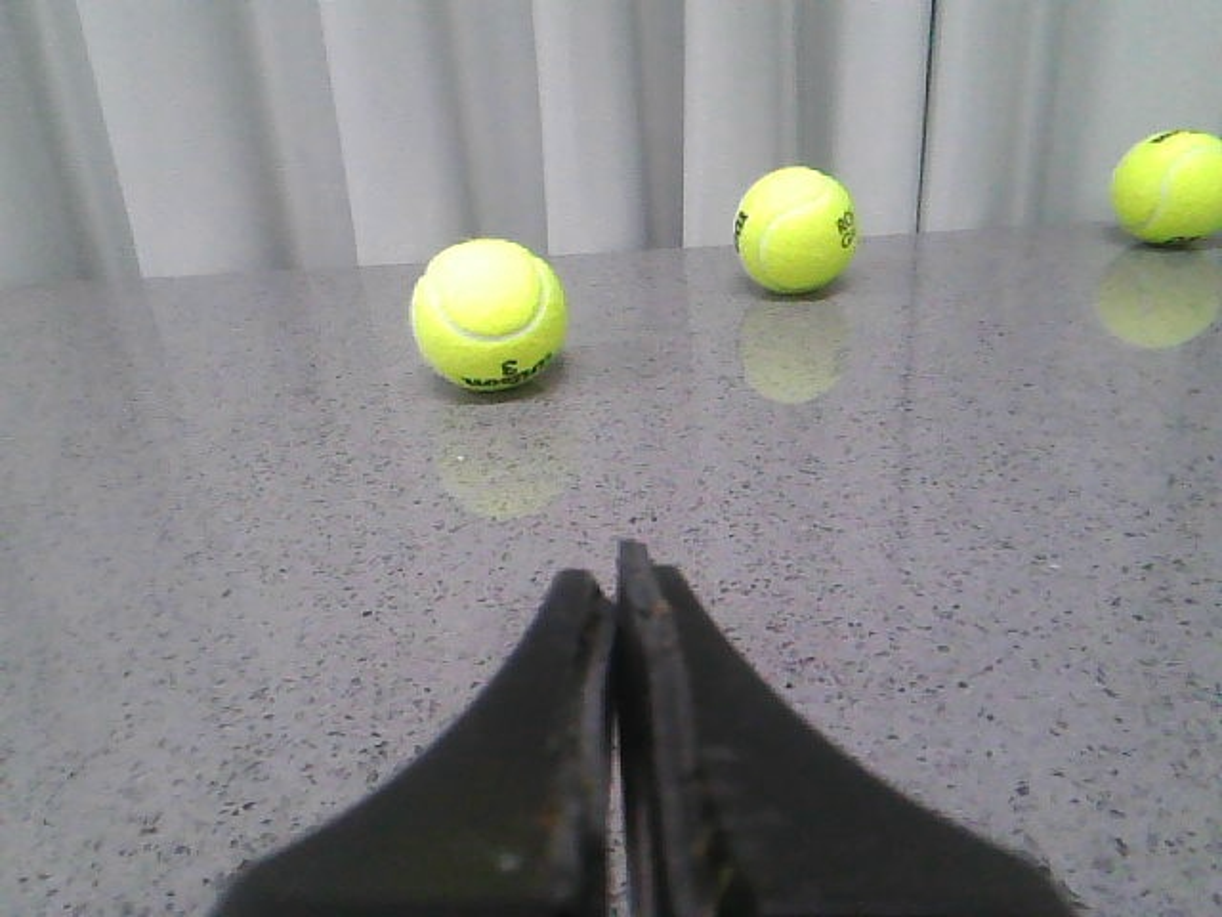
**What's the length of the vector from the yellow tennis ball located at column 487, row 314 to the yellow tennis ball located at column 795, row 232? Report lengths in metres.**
0.188 metres.

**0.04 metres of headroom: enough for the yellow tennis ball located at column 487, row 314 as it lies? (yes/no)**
No.

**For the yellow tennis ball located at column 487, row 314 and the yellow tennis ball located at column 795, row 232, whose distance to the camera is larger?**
The yellow tennis ball located at column 795, row 232.

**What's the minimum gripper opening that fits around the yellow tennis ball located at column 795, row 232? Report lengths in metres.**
0.066 metres.

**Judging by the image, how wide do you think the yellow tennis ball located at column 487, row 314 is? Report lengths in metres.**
0.068 metres.

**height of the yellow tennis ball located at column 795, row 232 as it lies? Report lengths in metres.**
0.062 metres.

